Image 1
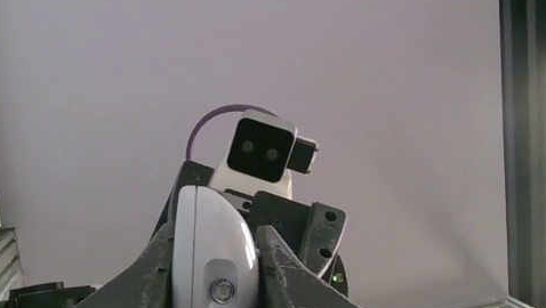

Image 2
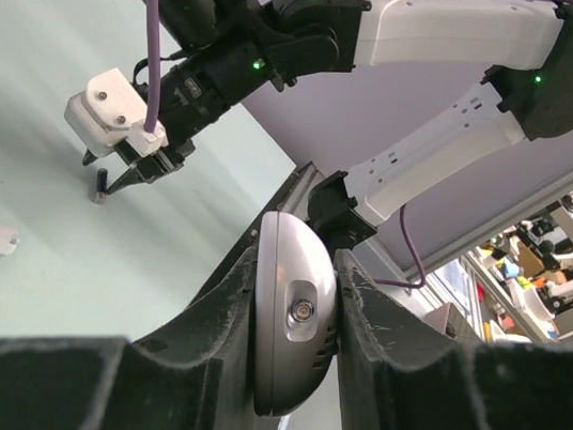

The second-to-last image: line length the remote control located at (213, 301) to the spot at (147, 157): 28.9in
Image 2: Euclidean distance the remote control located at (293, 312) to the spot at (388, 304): 0.8in
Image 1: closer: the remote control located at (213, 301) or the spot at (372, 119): The remote control located at (213, 301)
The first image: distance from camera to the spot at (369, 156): 35.5in
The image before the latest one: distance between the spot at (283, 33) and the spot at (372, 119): 8.6in
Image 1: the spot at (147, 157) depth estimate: 31.7in
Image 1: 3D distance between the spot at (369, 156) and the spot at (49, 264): 23.0in
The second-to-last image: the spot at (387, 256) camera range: 36.6in
